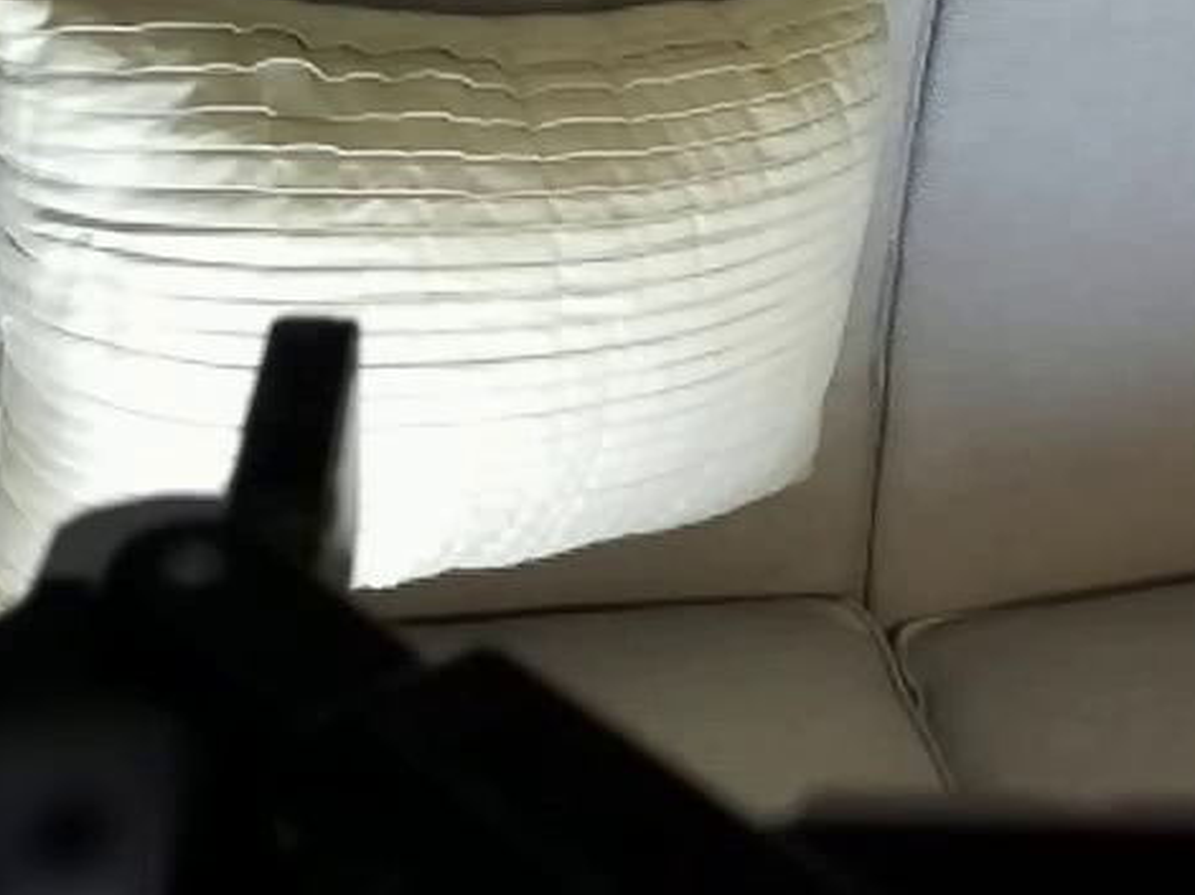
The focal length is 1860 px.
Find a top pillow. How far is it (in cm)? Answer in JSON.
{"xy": [461, 260], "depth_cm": 68.7}
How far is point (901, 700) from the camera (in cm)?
99.5
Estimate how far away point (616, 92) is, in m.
0.748
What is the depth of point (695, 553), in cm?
100.6
